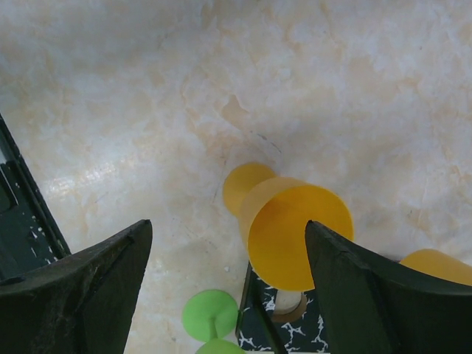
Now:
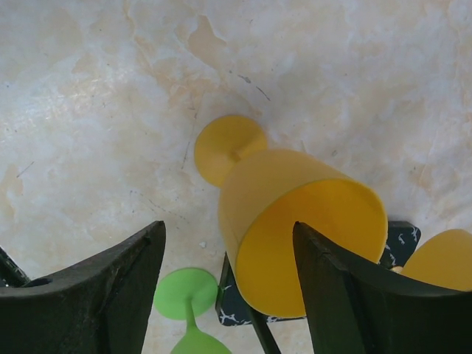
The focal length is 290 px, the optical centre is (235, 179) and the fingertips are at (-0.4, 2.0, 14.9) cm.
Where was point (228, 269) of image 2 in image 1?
[247, 291]
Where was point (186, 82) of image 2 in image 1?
[219, 138]
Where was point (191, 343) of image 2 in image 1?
[212, 346]
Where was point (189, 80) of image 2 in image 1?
[221, 136]
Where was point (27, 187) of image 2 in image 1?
[100, 211]
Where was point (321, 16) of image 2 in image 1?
[317, 94]
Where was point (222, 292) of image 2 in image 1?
[241, 315]
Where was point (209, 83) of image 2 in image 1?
[236, 139]
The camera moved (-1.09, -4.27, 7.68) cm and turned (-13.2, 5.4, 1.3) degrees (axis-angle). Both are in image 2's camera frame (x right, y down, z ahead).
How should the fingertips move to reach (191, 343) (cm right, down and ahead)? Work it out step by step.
In image 1: (212, 346)
Lens distortion: small
With the camera's turn undone = (212, 346) rotated by (13.2, -5.4, -1.3) degrees = (190, 268)
Disparity in y = 268 - 343 = -75 px
Pixels from centre = 268 - 179 = 89 px
Depth = (focal length * move down - pixels from centre * move ahead) / disparity = (290 * (-4.27) - 89 * 7.68) / (-75) = (-1238.3 - 683.52) / (-75) = -1921.82 / (-75) = 25.6 cm
Right of the camera: about -4.0 cm
Down from the camera: about 14.6 cm
Offset = (right, down, depth) - fingertips = (-4.0, 14.6, 25.6) - (-0.4, 2.0, 14.9) = (-3.6, 12.6, 10.7) cm
Between the fingers? no
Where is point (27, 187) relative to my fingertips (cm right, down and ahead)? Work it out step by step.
In image 1: (100, 211)
Lens distortion: small
With the camera's turn undone = (100, 211) rotated by (13.2, -5.4, -1.3) degrees = (65, 147)
Disparity in y = 147 - 187 = -40 px
Pixels from centre = 147 - 179 = -32 px
Depth = (focal length * move down - pixels from centre * move ahead) / disparity = (290 * (-4.27) - (-32) * 7.68) / (-40) = (-1238.3 - (-245.76)) / (-40) = -992.54 / (-40) = 24.8 cm
Right of the camera: about -18.1 cm
Down from the camera: about 0.7 cm
Offset = (right, down, depth) - fingertips = (-18.1, 0.7, 24.8) - (-0.4, 2.0, 14.9) = (-17.7, -1.3, 9.9) cm
Between the fingers? no
